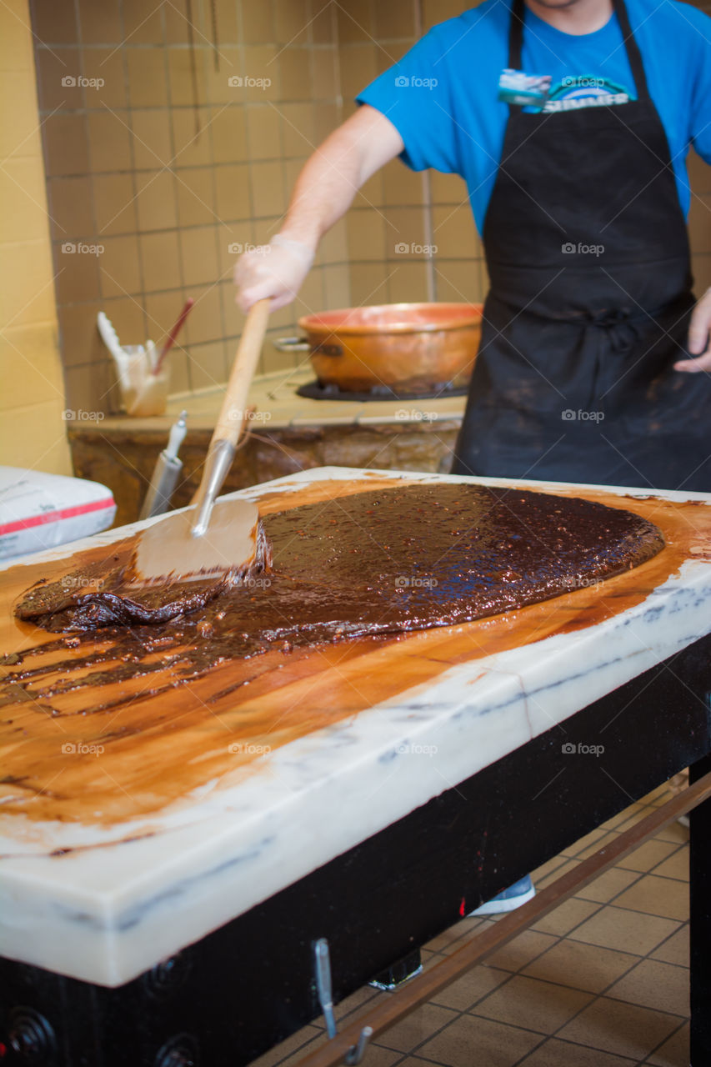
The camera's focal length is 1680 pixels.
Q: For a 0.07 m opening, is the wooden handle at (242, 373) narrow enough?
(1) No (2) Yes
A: 2
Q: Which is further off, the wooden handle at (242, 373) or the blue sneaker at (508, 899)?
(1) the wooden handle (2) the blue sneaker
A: 2
